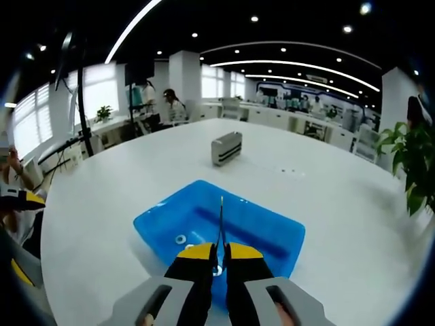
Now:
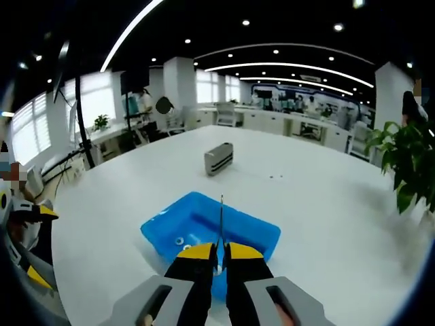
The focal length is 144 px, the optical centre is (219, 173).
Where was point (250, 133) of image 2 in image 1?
[257, 127]
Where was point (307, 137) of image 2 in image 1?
[311, 137]
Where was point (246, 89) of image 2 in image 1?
[251, 86]
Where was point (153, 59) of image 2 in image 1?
[159, 52]
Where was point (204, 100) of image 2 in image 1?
[209, 95]
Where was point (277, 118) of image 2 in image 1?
[282, 116]
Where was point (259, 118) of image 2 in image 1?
[264, 115]
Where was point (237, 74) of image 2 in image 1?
[243, 71]
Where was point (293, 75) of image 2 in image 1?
[299, 74]
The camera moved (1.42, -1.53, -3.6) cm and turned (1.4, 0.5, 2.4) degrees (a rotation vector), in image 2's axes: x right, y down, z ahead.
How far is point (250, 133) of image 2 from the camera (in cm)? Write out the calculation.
Match in image 1: (257, 127)
Lens distortion: small
Without the rotation = (257, 127) rotated by (-1.4, -0.5, -2.4) degrees = (254, 129)
Parallax in x = 254 - 250 = 4 px, too small to triangulate
Estimated depth: about 86.3 cm
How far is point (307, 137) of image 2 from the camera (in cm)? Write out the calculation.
Match in image 1: (311, 137)
Lens distortion: too large to triangulate
Estimated depth: about 374.0 cm
